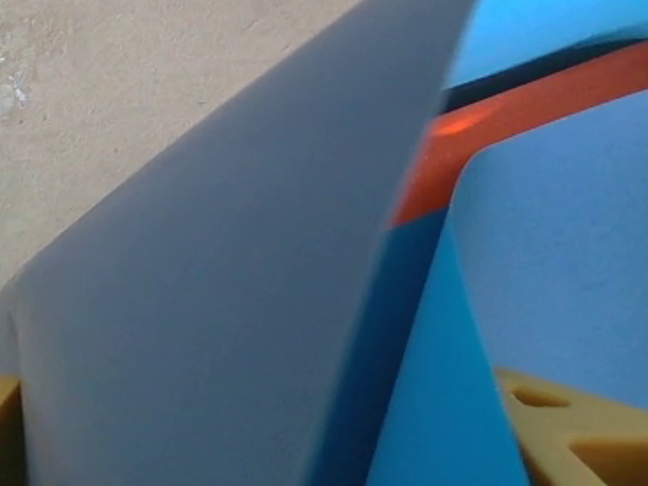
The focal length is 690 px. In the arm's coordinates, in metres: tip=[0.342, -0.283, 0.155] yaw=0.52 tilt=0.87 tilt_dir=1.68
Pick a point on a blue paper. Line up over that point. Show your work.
Blue paper: pixel (606, 226)
Going straight down, the gripper lands at: (40, 386)
Offset right in the picture ~ 0.065 m
Offset up in the picture ~ 0.029 m
Picture right, in the arm's axes = (cos(yaw), sin(yaw)) = (cos(0.52), sin(0.52)) = (0.868, 0.497)
Picture up, in the arm's axes = (-sin(yaw), cos(yaw)) = (-0.497, 0.868)
Move = offset right * picture right + offset up * picture up = 0.065 * (0.868, 0.497) + 0.029 * (-0.497, 0.868) = (0.042, 0.057) m
New position = tip + move = (0.342, -0.283) + (0.042, 0.057) = (0.384, -0.226) m
Length of the move = sqrt(0.042**2 + 0.057**2) = 0.071 m
Already lined up (within 0.02 m)? 0.071 >= 0.02, so no
